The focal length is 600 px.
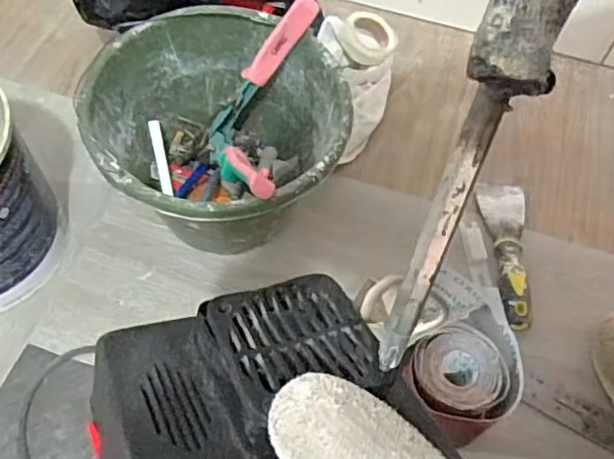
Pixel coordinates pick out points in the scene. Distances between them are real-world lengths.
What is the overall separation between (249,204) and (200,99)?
250 mm

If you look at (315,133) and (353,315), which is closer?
(353,315)

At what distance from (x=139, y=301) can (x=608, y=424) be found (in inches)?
19.74

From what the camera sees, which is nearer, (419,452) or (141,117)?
(419,452)

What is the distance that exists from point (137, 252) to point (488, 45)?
2.024 feet

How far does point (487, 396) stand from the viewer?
0.504 m

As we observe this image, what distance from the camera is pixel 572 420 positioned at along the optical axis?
603mm

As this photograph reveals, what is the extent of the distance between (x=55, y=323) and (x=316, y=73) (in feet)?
1.243

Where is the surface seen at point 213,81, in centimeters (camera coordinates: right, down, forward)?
(-10.9, -17.2, 69.2)

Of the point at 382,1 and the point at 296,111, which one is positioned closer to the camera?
the point at 296,111

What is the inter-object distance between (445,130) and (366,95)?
0.367ft

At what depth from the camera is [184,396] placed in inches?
5.72

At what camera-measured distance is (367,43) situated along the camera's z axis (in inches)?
31.01

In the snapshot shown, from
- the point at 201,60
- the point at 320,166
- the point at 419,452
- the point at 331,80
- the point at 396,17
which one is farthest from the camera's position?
the point at 396,17

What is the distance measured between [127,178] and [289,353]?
40.3cm

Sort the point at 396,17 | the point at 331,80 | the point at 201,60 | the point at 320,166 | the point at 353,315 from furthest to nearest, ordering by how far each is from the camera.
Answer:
the point at 396,17
the point at 201,60
the point at 331,80
the point at 320,166
the point at 353,315

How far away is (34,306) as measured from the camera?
63.4 centimetres

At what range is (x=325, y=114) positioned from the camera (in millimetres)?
619

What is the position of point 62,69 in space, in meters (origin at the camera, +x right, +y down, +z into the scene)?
(-0.337, -0.221, 0.821)

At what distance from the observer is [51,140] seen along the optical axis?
2.495 ft

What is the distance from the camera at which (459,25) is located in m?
0.881

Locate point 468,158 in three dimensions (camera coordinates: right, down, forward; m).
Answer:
(0.033, -0.014, 0.120)

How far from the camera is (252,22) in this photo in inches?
24.90
